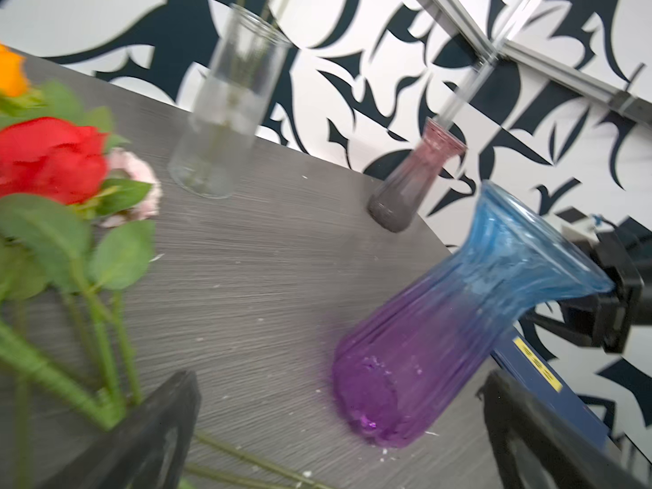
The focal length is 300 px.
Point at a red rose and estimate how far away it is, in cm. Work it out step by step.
Location: (47, 153)
Edge pixels: (28, 121), (40, 194)
Span in the image = sqrt((40 - 28)^2 + (194 - 121)^2) = 74 px
Physical span: about 4.3 cm
Depth = focal length * physical span / span in the image = 300 * 4.3 / 74 = 17.4 cm
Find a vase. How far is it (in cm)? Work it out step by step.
Location: (410, 355)
Edge pixels: (366, 437), (553, 228)
Span in the image = sqrt((553 - 366)^2 + (437 - 228)^2) = 280 px
Physical span: about 21.7 cm
Depth = focal length * physical span / span in the image = 300 * 21.7 / 280 = 23.2 cm
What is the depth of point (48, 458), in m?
0.16
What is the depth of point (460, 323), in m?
0.22
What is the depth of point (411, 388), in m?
0.24
